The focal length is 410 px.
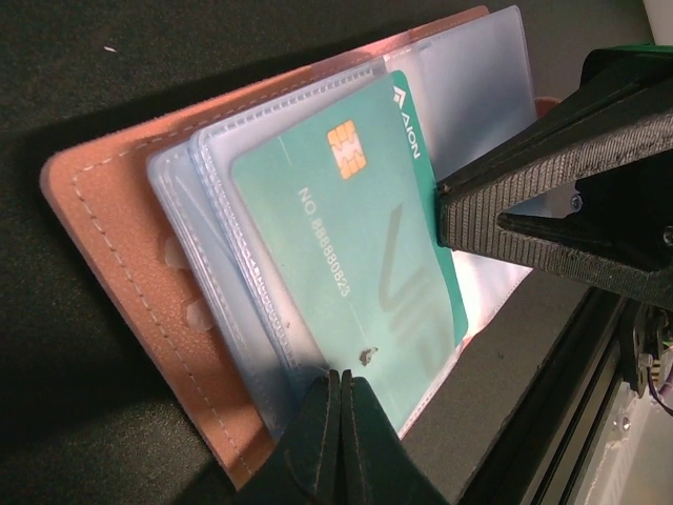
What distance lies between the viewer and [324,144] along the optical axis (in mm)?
87

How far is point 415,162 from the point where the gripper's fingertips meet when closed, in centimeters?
6.2

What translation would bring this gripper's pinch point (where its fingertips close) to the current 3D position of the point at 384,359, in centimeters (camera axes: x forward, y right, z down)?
(1.1, 1.1, -0.7)

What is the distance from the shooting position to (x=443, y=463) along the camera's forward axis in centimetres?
14.5

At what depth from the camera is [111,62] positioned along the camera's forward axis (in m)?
0.072

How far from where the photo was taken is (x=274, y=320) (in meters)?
0.082

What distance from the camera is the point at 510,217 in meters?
0.119

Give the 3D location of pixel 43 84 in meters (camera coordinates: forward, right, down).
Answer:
(0.065, -0.047, -0.027)

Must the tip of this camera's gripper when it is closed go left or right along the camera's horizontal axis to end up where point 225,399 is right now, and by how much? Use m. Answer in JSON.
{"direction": "left", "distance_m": 0.023}

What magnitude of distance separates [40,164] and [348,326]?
0.218ft

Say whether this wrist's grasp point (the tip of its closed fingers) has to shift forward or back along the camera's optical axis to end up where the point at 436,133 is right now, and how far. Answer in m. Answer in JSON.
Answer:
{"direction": "forward", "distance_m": 0.022}

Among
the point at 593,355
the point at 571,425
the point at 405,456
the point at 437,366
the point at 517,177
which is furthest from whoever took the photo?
the point at 593,355

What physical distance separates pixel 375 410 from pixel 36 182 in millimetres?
68

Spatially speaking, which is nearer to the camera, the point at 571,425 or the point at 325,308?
the point at 325,308

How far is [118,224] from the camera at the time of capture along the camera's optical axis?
6.7 centimetres

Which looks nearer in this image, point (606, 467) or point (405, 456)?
point (405, 456)

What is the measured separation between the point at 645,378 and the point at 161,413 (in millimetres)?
371

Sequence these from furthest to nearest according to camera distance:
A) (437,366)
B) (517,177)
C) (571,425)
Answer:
(571,425)
(437,366)
(517,177)

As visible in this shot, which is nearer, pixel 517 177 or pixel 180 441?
pixel 180 441

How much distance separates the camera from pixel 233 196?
7.4 centimetres

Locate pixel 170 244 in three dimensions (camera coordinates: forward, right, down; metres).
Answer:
(0.072, -0.029, -0.002)

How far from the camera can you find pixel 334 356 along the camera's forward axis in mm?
94

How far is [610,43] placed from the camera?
0.922 feet

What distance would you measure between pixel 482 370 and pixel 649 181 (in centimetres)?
8.8

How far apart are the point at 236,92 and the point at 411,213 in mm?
53

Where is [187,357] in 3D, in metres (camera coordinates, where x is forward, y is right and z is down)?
(0.076, -0.028, 0.019)
